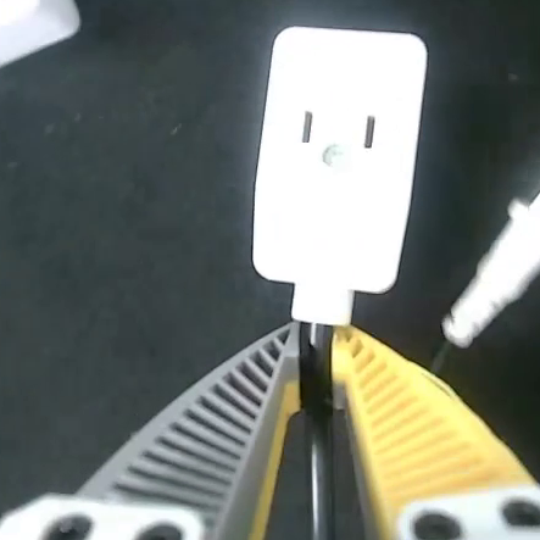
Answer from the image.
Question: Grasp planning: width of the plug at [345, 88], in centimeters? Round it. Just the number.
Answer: 3

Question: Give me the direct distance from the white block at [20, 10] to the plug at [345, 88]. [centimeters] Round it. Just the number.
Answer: 8

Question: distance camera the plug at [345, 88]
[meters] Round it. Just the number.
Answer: 0.11

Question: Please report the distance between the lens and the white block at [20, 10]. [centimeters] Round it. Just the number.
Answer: 12

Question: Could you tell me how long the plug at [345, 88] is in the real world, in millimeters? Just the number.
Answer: 58

